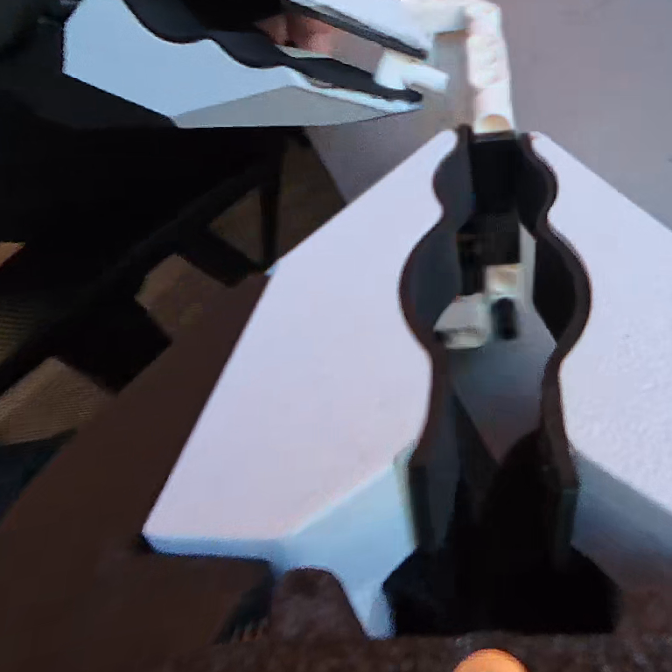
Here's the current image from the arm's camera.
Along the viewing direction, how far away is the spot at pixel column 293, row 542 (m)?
0.070 metres.
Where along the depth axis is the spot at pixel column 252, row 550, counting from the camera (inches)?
2.8 inches.
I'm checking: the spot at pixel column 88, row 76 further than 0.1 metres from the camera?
Yes.
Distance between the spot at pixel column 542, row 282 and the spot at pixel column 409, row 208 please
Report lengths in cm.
2.3 centimetres.
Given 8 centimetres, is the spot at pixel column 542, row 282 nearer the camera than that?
No.
